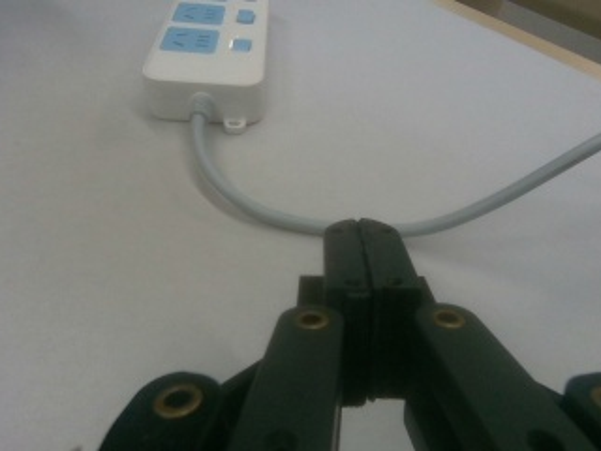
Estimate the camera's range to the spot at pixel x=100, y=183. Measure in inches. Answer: Around 8.7 inches.
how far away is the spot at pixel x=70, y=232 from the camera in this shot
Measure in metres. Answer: The camera is 0.197 metres from the spot at pixel x=70, y=232.
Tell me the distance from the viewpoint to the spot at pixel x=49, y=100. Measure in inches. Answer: Somewhere near 10.3 inches.
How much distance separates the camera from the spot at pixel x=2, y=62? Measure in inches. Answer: It's about 11.2 inches away.
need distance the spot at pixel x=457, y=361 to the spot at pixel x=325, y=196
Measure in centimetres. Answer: About 17.2 centimetres apart.
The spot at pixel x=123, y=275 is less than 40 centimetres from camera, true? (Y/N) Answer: Y
